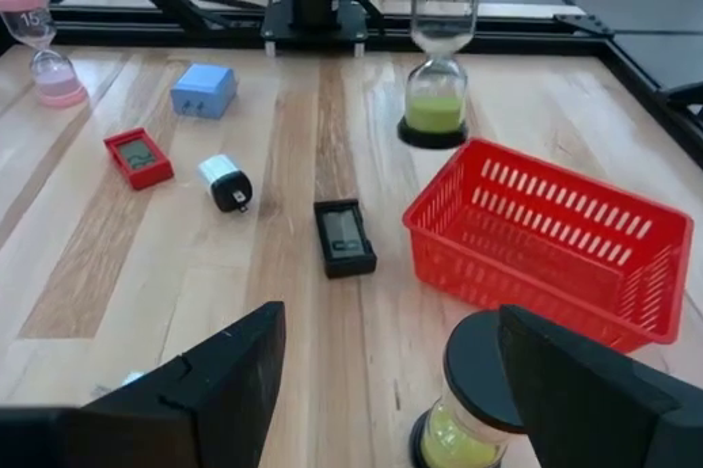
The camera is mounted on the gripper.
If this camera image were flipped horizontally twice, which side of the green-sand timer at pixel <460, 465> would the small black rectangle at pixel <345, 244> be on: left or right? left
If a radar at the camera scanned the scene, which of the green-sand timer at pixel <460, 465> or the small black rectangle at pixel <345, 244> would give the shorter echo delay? the green-sand timer
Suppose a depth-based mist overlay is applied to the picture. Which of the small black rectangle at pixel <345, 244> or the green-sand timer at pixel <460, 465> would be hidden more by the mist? the small black rectangle
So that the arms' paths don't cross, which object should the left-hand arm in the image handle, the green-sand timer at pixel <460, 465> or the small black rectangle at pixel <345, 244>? the small black rectangle
